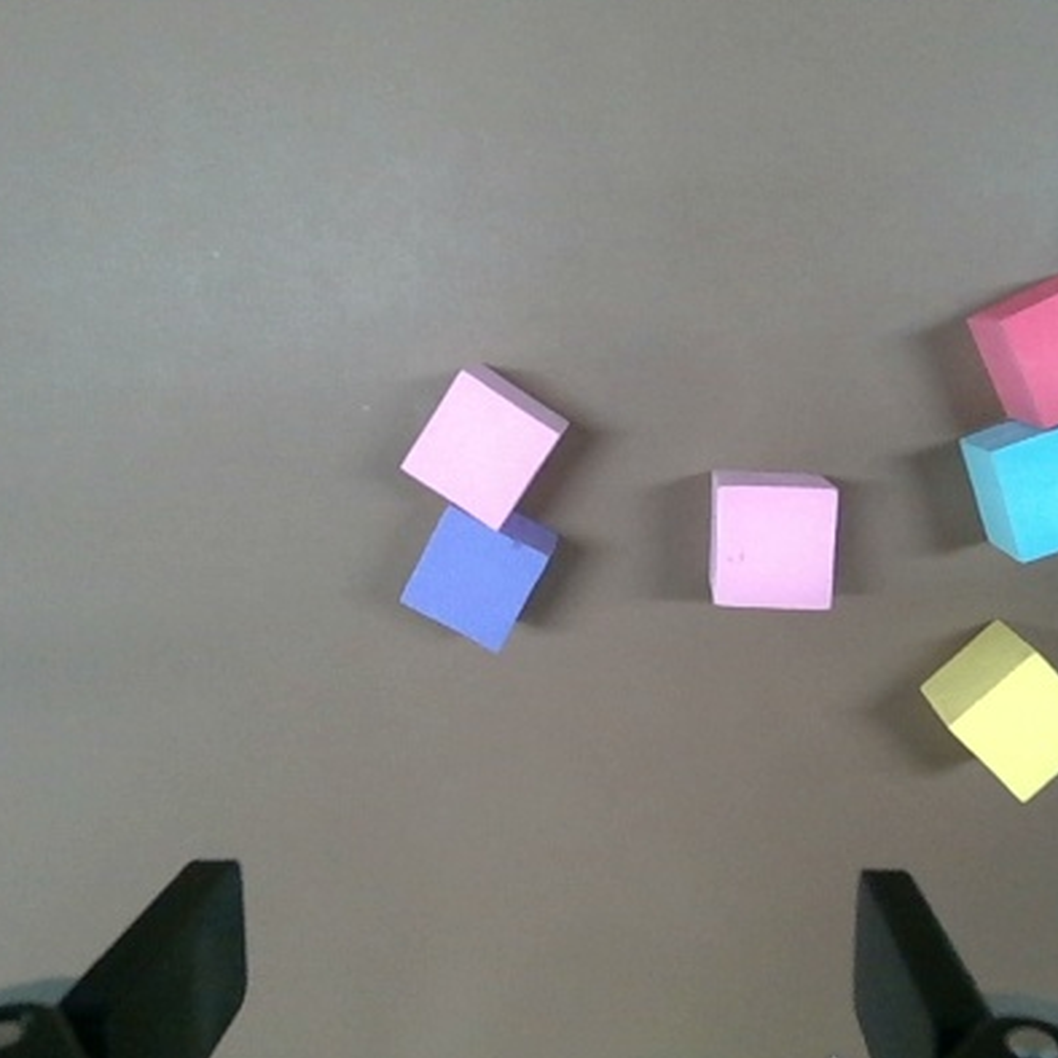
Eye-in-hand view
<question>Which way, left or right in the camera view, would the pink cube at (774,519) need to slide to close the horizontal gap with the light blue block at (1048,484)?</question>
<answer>right</answer>
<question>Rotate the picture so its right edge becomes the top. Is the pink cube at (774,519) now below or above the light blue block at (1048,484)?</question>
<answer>below</answer>
